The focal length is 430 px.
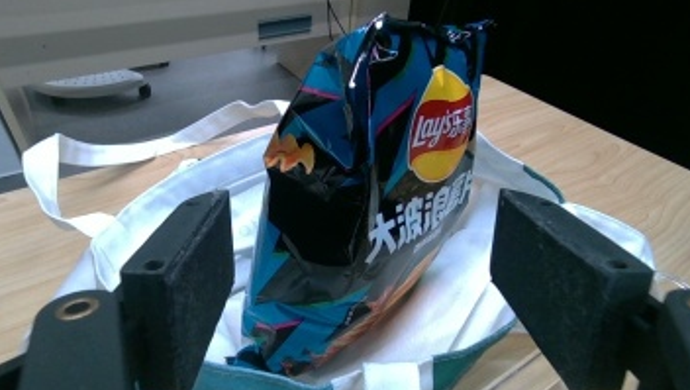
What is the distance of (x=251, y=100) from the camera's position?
1.81m

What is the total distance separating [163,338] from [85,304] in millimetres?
13

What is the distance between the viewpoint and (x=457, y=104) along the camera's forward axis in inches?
8.22

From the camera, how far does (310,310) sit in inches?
8.22

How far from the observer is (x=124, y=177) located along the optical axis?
16.51 inches

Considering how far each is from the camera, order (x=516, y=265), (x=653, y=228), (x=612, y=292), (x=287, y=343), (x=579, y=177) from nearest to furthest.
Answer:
(x=612, y=292)
(x=516, y=265)
(x=287, y=343)
(x=653, y=228)
(x=579, y=177)

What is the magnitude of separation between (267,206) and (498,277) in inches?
4.96

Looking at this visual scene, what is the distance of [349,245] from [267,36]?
142.6 centimetres

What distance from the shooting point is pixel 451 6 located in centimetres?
140.9

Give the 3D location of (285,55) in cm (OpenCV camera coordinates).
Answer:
(-29.4, -68.0, 206.2)

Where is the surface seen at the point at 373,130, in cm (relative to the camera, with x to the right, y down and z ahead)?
(1.1, -2.6, 17.2)

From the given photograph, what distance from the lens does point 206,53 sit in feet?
4.57

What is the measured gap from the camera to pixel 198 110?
171.7 centimetres

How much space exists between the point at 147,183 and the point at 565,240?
41.2 cm

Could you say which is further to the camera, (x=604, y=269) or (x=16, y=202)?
(x=16, y=202)

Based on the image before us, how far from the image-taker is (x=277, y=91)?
1.91 m

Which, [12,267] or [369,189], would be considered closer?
[369,189]
